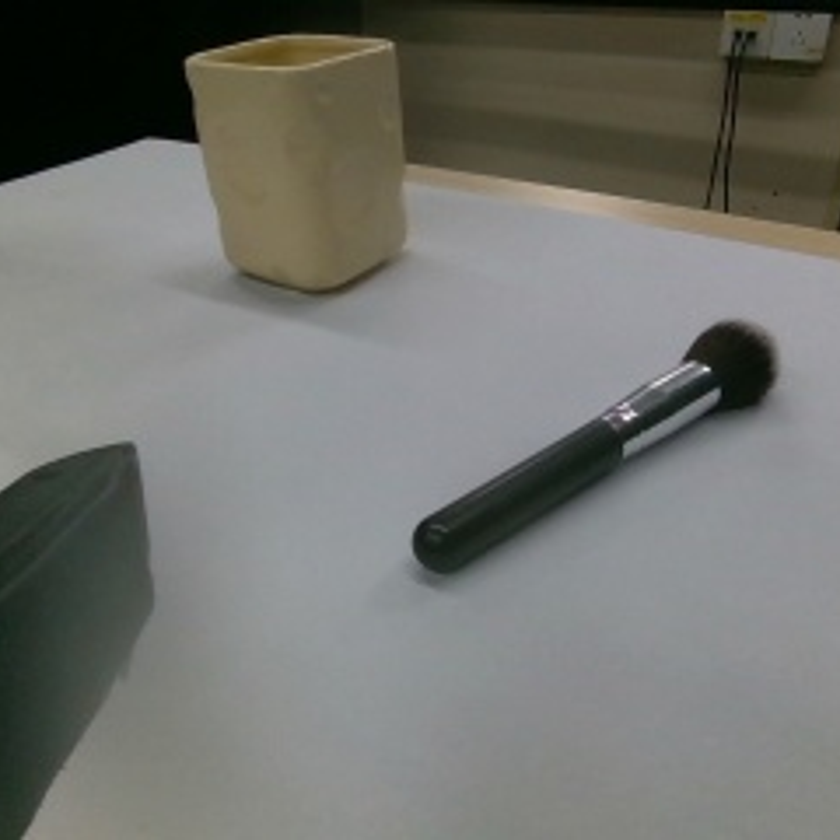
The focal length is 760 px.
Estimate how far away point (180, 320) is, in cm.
37.1
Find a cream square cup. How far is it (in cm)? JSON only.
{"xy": [299, 110], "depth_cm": 33.2}
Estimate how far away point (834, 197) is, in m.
1.383
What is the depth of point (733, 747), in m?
0.175
